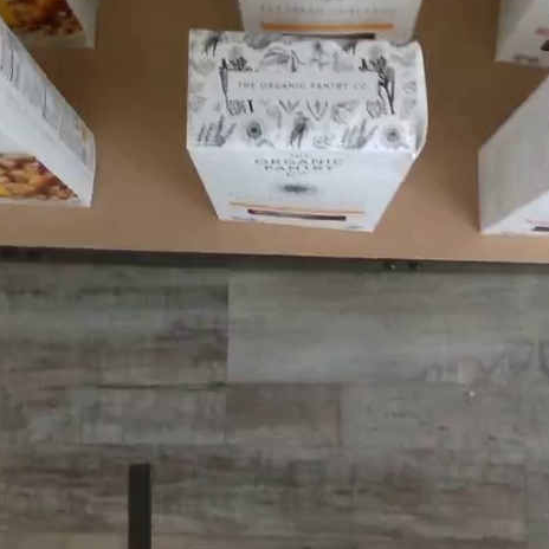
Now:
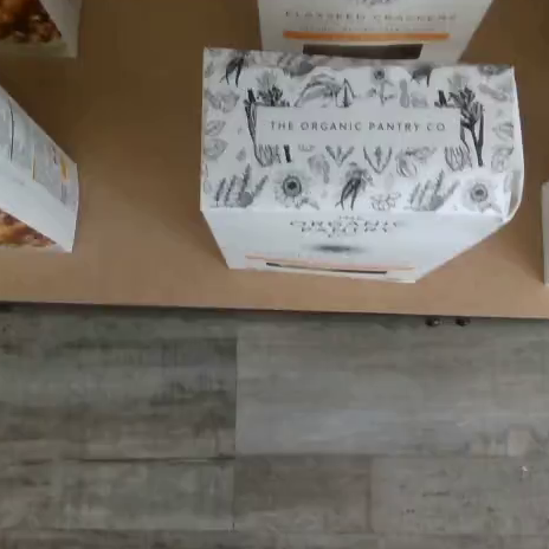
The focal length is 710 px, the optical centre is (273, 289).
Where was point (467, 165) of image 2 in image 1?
[383, 113]
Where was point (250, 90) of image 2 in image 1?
[223, 59]
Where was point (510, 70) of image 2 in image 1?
[414, 43]
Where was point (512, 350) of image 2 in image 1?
[462, 295]
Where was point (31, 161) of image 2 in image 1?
[58, 123]
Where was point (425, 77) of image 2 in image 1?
[351, 49]
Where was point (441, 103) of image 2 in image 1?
[364, 68]
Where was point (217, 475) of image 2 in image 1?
[211, 398]
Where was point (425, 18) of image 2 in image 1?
[372, 10]
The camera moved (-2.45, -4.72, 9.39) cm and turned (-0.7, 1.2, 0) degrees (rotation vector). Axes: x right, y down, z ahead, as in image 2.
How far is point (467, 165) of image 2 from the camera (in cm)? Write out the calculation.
In image 1: (383, 113)
Lens distortion: small
Without the rotation = (383, 113) rotated by (0.7, -1.2, 0) degrees = (368, 104)
Disparity in x = 368 - 467 = -99 px
Pixels from centre = 368 - 273 = 95 px
Depth = (focal length * move right - pixels from centre * move ahead) / disparity = (710 * (-2.45) - 95 * 9.39) / (-99) = (-1739.5 - 892.05) / (-99) = -2631.55 / (-99) = 26.6 cm
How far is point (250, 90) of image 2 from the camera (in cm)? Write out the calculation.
In image 1: (223, 59)
Lens distortion: small
Without the rotation = (223, 59) rotated by (0.7, -1.2, 0) degrees = (208, 49)
Disparity in x = 208 - 250 = -42 px
Pixels from centre = 208 - 273 = -65 px
Depth = (focal length * move right - pixels from centre * move ahead) / disparity = (710 * (-2.45) - (-65) * 9.39) / (-42) = (-1739.5 - (-610.35)) / (-42) = -1129.15 / (-42) = 26.9 cm
